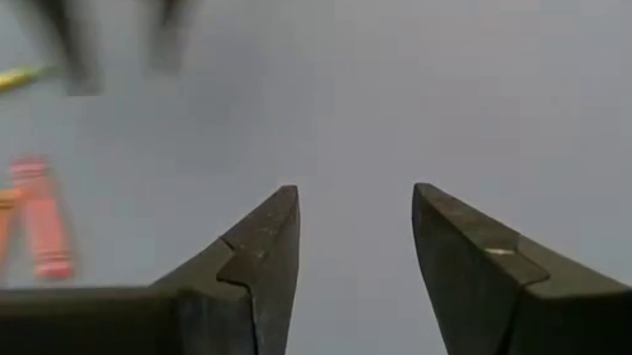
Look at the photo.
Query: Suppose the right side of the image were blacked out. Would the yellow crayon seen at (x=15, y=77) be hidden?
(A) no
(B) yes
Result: (A) no
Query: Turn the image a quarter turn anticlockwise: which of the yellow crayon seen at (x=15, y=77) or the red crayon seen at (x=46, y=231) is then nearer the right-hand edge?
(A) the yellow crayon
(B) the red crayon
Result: (B) the red crayon
